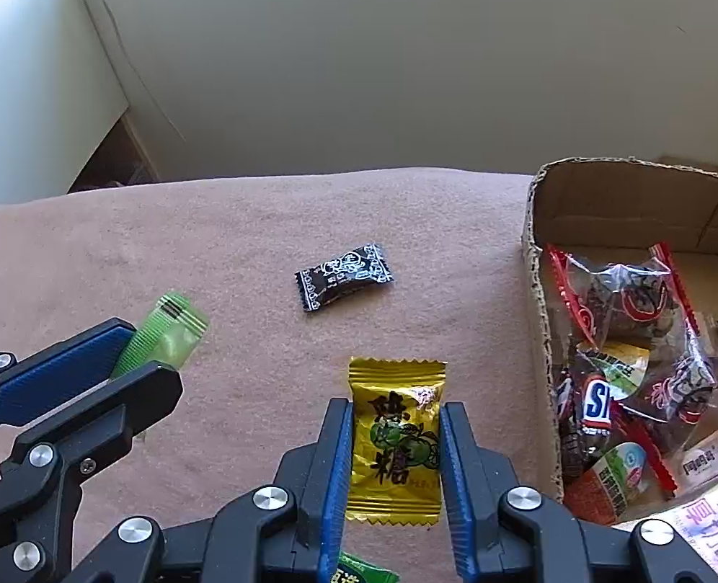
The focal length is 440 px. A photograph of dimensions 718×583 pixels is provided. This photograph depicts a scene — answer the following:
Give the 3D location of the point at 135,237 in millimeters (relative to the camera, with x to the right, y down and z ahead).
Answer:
(-166, -40, 298)

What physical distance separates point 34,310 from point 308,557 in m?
0.319

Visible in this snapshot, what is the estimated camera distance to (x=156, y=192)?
1.057 feet

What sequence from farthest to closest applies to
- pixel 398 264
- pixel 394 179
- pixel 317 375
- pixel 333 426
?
pixel 394 179 > pixel 398 264 > pixel 317 375 > pixel 333 426

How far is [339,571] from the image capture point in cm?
16.1

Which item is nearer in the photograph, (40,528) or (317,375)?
(40,528)

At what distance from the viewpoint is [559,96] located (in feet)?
1.934

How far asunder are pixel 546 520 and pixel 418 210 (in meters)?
0.224

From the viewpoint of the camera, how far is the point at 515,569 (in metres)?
0.062

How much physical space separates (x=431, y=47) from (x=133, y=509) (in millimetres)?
629

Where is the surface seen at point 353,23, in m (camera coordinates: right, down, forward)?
(-0.013, -0.374, 0.539)

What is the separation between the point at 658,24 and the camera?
1.453 ft

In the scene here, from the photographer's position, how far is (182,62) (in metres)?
0.604

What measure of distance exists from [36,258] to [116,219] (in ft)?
0.292

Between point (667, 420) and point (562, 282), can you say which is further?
point (562, 282)

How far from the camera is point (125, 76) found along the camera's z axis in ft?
2.080

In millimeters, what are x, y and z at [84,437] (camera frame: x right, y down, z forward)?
(-69, 36, 92)

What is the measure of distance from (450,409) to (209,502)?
14.7 centimetres

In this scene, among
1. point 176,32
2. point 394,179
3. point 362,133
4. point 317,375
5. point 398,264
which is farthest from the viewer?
point 362,133

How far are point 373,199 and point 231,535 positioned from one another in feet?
0.796

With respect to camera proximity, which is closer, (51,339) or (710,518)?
(710,518)

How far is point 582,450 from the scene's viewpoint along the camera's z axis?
12.3 cm

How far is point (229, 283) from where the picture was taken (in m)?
0.263
